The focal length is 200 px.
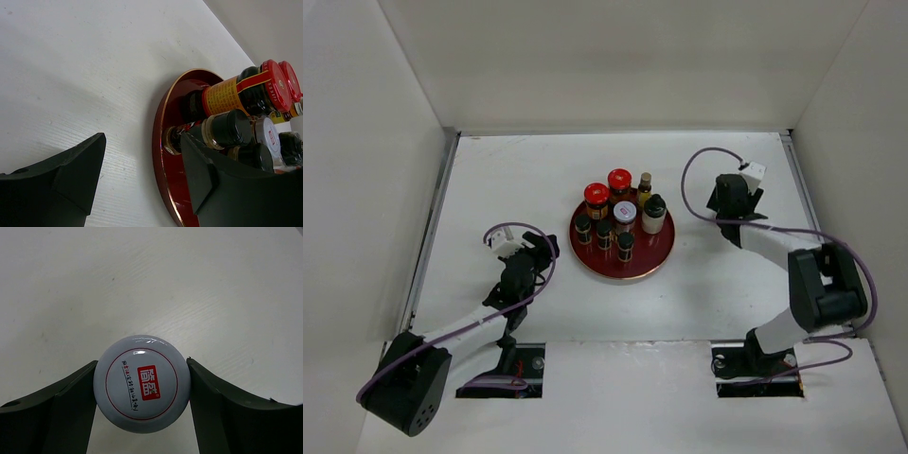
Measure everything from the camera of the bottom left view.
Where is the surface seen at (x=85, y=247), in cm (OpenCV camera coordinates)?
(-8.4, -11.8, 25.6)

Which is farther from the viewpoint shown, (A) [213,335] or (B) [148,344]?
(A) [213,335]

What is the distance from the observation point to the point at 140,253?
25.2 cm

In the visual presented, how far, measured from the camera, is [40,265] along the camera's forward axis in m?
0.252

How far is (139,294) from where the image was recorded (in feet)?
0.797

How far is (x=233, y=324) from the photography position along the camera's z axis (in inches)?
9.21

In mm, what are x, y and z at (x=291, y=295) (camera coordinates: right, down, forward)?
(165, -53, 238)

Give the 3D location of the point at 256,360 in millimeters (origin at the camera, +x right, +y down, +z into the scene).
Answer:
(117, 23, 226)

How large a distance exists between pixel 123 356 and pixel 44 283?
0.195 meters

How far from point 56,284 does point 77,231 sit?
0.251 ft

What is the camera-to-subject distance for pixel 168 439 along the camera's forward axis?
0.214 meters

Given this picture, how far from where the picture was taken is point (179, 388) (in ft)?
0.377

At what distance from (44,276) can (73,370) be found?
124 mm

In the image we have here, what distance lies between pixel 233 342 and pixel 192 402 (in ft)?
0.417

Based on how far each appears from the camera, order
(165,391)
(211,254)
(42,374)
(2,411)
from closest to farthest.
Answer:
(2,411) → (165,391) → (42,374) → (211,254)

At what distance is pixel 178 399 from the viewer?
11.5cm

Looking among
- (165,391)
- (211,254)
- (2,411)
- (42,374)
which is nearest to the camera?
(2,411)

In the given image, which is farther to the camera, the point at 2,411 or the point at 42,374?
the point at 42,374

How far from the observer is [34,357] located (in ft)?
0.762

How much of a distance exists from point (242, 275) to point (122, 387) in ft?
0.687

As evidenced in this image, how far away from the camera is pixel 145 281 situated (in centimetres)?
24.6

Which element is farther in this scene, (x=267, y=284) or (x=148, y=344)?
(x=267, y=284)
